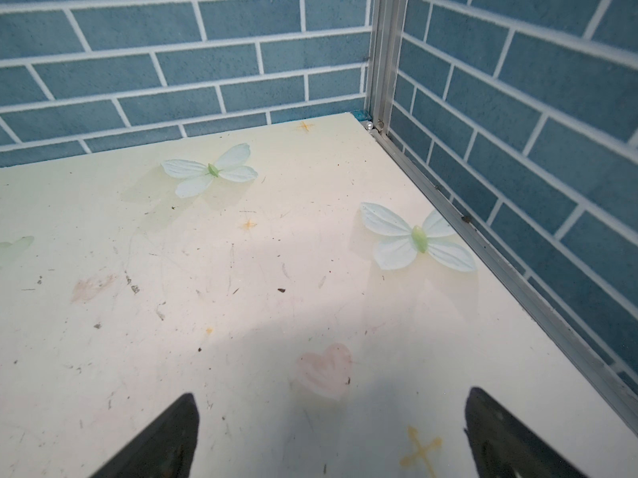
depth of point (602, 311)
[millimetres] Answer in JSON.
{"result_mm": 207}
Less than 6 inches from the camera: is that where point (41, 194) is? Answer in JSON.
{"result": false}
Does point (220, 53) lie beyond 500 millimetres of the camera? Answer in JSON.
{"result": false}
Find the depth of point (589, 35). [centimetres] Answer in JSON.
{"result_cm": 18.5}
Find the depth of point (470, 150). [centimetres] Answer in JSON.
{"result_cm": 30.6}
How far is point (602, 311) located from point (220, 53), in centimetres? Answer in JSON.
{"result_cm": 47.5}
